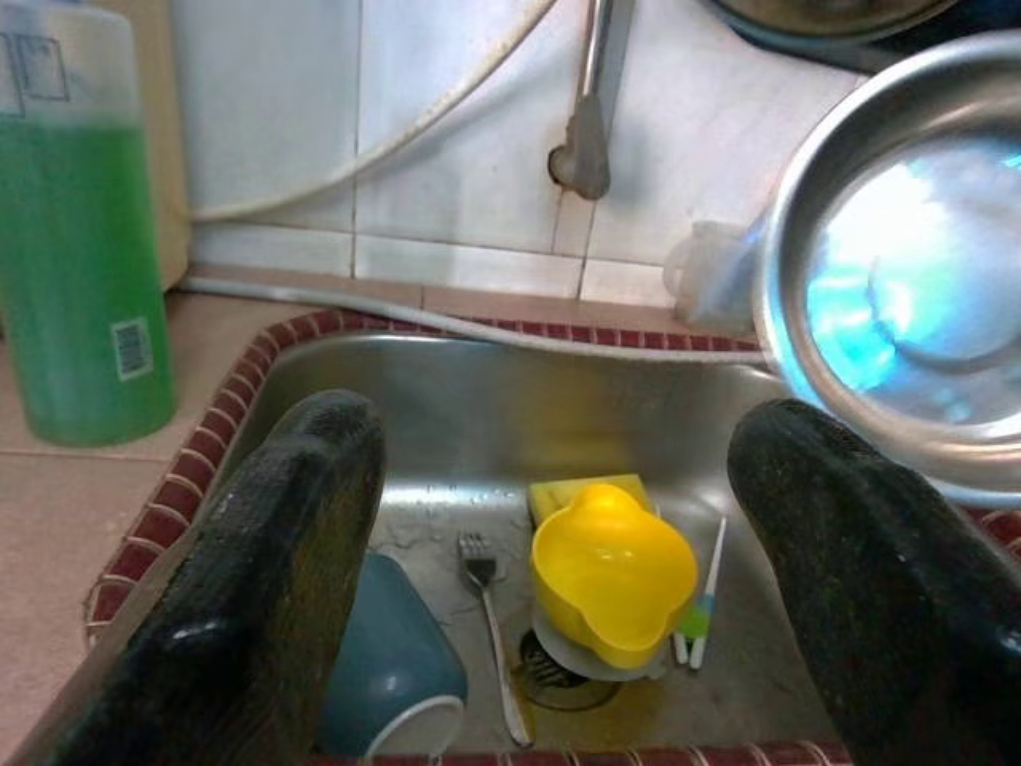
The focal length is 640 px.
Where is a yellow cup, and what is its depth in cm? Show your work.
Position in the image: (610, 572)
Endpoints: (539, 525), (678, 618)
Size in the image = √((678 − 539)² + (618 − 525)²) = 167 px
Actual size ≈ 10.8 cm
Depth = focal length × actual size / size in the image = 640 × 10.8 / 167 = 41.4 cm
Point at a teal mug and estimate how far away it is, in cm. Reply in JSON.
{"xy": [385, 679], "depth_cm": 31.0}
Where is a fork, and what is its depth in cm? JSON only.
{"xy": [487, 613], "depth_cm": 43.7}
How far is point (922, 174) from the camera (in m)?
0.21
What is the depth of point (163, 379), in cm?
29.8
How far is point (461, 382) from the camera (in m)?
0.48
